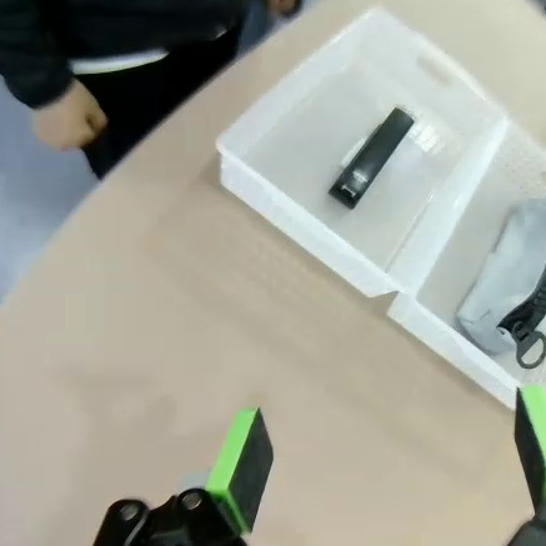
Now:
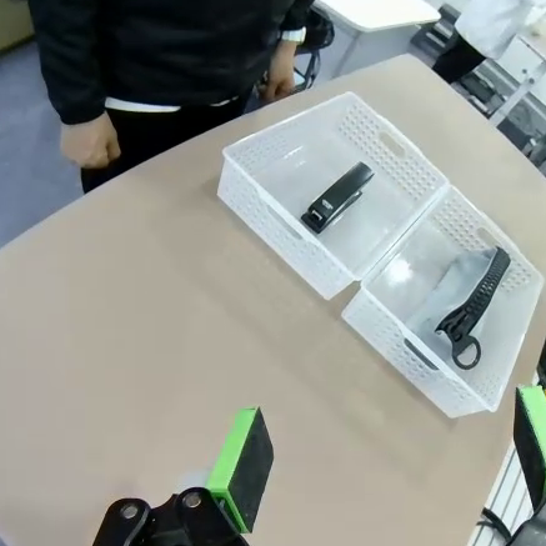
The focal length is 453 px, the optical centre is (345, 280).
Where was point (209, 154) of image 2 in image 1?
[209, 122]
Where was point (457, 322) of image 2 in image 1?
[523, 319]
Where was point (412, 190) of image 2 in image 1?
[461, 127]
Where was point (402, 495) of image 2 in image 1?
[458, 501]
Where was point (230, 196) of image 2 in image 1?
[237, 189]
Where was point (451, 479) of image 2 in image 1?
[508, 473]
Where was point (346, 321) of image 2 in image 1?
[394, 320]
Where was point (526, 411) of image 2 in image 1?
on the gripper
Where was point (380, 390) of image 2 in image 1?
[434, 393]
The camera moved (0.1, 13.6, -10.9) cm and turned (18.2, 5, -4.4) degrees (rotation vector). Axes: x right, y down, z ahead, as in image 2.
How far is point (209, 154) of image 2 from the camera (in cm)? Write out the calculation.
Match in image 1: (209, 122)
Lens distortion: too large to triangulate
Depth ≈ 56.8 cm
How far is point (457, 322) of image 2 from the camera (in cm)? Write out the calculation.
Match in image 1: (523, 319)
Lens distortion: too large to triangulate
Depth ≈ 51.7 cm
